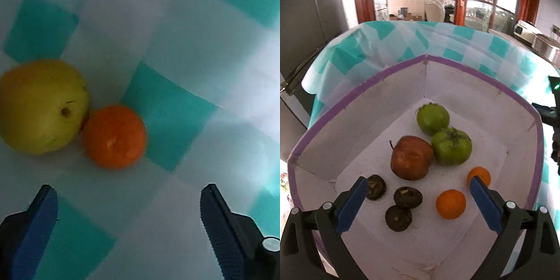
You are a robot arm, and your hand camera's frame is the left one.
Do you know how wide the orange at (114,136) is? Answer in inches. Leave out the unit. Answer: 1.6
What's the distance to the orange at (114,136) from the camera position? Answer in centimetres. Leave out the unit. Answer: 16.0
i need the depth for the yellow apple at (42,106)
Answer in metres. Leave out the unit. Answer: 0.149
